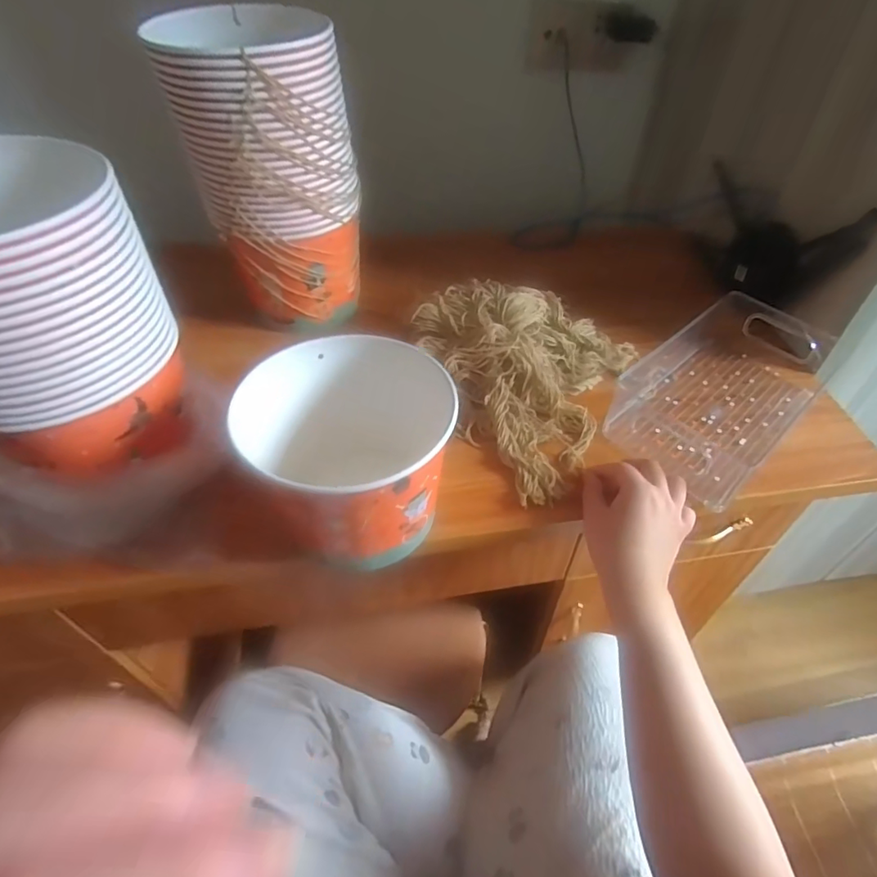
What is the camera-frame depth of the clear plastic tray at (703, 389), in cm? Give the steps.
Edge pixels: (788, 314), (662, 469)
Actual span across the view ≈ 22.8 cm
Span in pixels = √((788 − 662)² + (469 − 314)²) = 200 px
Focal length ≈ 540 px
Depth = focal length × actual span ÷ span in pixels = 540 × 22.8 ÷ 200 = 61.6 cm
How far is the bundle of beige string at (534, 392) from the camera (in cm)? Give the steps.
Edge pixels: (412, 315), (594, 436)
Actual span across the view ≈ 24.2 cm
Span in pixels = √((594 − 412)² + (436 − 315)²) = 219 px
Depth = focal length × actual span ÷ span in pixels = 540 × 24.2 ÷ 219 = 59.7 cm
